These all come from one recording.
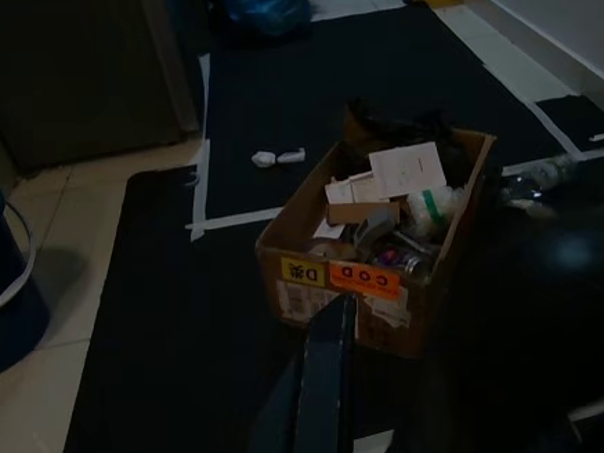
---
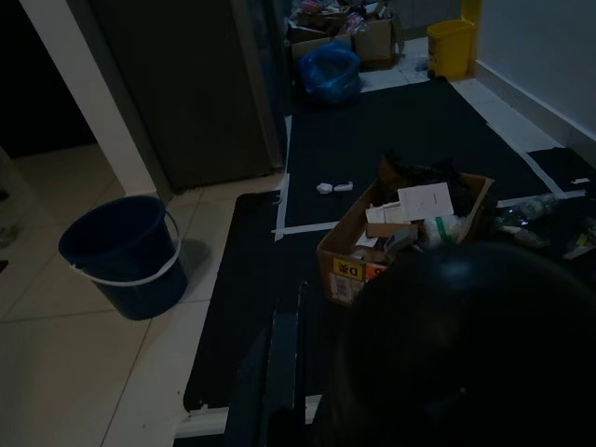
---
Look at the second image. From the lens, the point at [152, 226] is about 1018 mm away.
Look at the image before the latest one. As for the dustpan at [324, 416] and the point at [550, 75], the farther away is the point at [550, 75].
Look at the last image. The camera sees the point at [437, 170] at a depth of 1089 mm.
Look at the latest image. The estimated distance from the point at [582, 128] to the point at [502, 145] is 266 mm.
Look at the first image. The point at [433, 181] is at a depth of 1061 mm.
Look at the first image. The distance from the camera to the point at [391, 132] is 1120 mm.
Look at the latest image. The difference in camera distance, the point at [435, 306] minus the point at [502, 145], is -1459 mm.
